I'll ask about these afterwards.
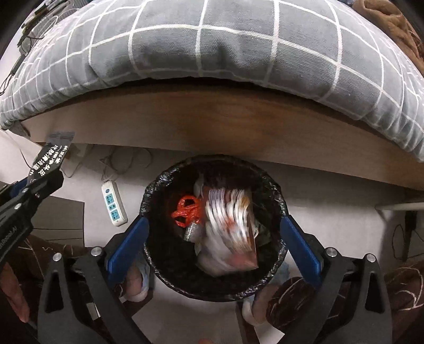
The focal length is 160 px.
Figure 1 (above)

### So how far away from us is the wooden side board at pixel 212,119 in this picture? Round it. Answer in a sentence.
Seen from the camera, the wooden side board at pixel 212,119 lies at a depth of 19 cm.

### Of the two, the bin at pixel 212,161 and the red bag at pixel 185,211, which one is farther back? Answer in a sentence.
Of the bin at pixel 212,161 and the red bag at pixel 185,211, the one sitting further away is the red bag.

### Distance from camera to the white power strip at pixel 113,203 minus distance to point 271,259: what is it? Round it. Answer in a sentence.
Along the optical axis, the white power strip at pixel 113,203 is offset behind point 271,259 by 25 cm.

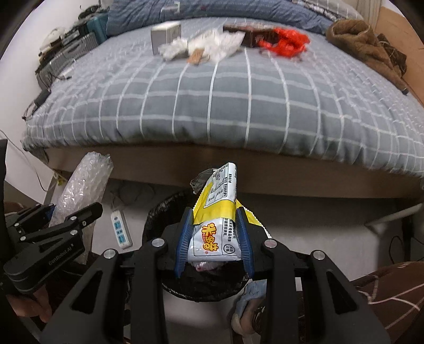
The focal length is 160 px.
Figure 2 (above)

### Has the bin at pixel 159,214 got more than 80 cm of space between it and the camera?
no

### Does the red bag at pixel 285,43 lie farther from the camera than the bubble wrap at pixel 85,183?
yes

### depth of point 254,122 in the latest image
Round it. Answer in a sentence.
Relative to the camera, point 254,122 in the latest image sits at a depth of 19 cm.

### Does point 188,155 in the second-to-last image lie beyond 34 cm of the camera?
yes

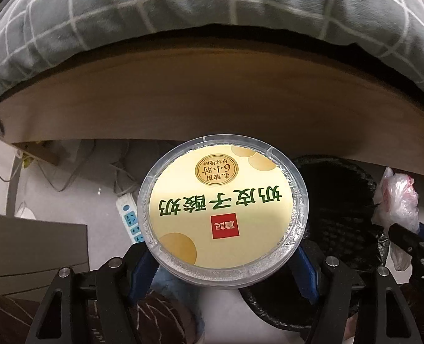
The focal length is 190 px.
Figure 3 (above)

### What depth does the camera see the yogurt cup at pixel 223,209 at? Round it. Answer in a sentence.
Judging by eye, the yogurt cup at pixel 223,209 is 9 cm from the camera.

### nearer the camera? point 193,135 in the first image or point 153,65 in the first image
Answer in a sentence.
Between point 193,135 in the first image and point 153,65 in the first image, the one that comes first in depth is point 153,65 in the first image.

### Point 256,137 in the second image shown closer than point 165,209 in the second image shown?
yes

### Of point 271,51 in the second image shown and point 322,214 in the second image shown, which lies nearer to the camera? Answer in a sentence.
Of point 271,51 in the second image shown and point 322,214 in the second image shown, the lower depth value goes to point 271,51 in the second image shown.

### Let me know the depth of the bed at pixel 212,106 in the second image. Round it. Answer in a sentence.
The camera depth at the bed at pixel 212,106 in the second image is 19 cm.

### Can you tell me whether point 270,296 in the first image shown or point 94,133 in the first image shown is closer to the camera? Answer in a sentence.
Measured from the camera, the closer of point 270,296 in the first image shown and point 94,133 in the first image shown is point 94,133 in the first image shown.

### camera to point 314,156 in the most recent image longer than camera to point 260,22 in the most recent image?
yes

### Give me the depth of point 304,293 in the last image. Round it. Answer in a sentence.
Point 304,293 in the last image has a depth from the camera of 6 cm.

